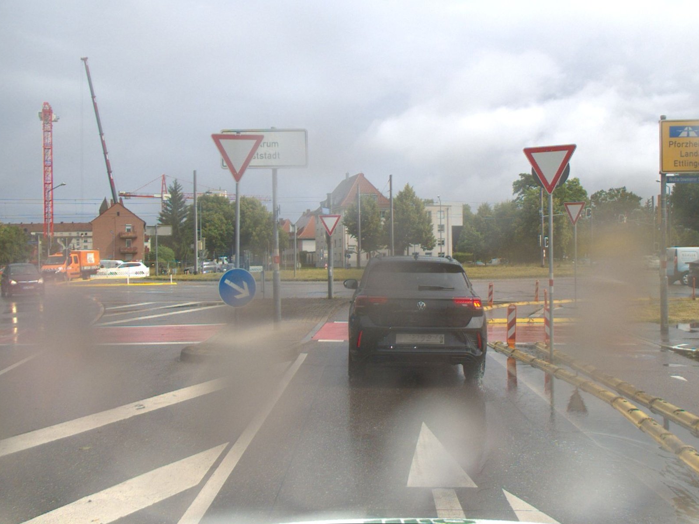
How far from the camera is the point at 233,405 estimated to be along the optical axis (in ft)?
24.3

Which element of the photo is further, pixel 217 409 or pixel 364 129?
pixel 364 129

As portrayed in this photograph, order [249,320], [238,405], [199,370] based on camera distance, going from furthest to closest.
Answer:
1. [249,320]
2. [199,370]
3. [238,405]

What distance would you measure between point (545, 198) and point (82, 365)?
7.78m

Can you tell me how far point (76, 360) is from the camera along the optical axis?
1176 cm

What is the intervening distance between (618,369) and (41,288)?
33026mm

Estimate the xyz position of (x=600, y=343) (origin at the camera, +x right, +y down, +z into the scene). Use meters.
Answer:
(4.73, 1.45, 13.11)

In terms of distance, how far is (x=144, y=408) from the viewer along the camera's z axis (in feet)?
24.8

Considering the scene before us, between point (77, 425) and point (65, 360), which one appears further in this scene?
point (65, 360)

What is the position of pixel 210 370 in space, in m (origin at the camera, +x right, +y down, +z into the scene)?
(-2.11, 1.56, 10.80)

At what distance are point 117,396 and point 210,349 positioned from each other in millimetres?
2484

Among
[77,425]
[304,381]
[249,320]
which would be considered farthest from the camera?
[249,320]

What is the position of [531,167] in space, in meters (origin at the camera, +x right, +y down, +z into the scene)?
(2.95, -1.46, 11.36)

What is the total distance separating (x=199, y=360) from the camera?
422 inches

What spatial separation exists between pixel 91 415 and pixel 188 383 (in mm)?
1757

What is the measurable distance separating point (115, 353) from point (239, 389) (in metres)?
4.99

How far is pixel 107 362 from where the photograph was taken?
448 inches

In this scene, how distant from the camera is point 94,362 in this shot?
443 inches

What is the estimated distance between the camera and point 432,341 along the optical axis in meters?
8.25

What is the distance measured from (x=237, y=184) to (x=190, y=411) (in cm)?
478

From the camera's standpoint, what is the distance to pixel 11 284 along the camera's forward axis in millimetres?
35693

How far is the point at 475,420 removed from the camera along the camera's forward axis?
8265mm

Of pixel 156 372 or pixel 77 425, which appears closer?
pixel 77 425
